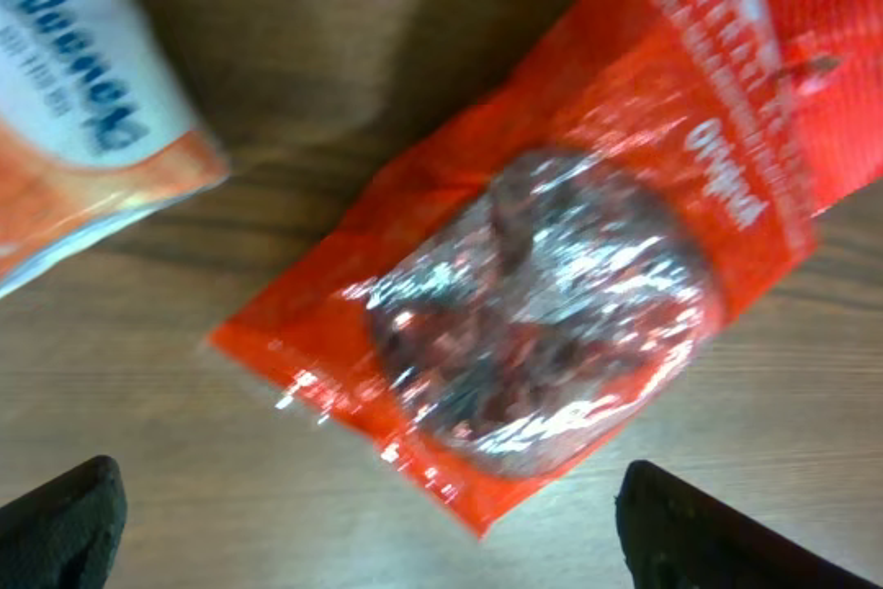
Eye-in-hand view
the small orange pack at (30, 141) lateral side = left
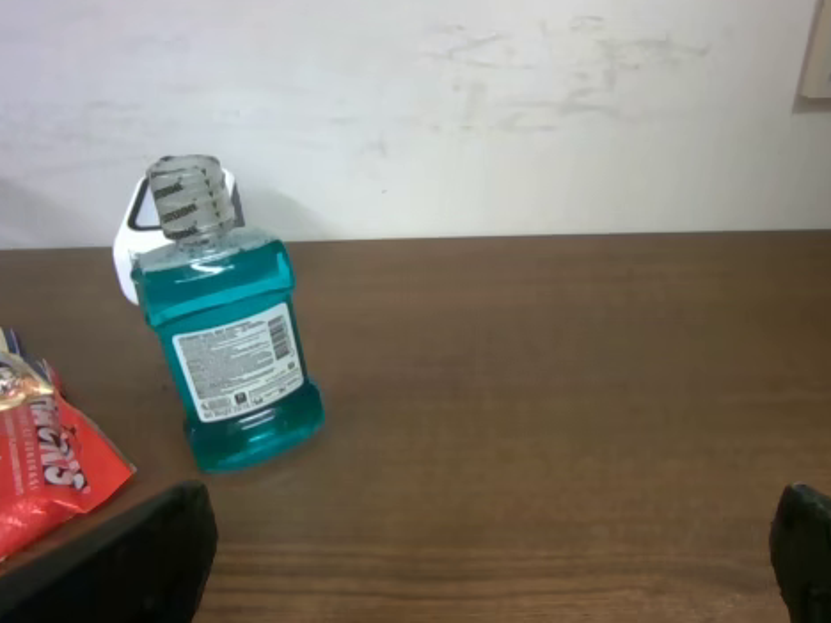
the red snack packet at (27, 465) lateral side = left
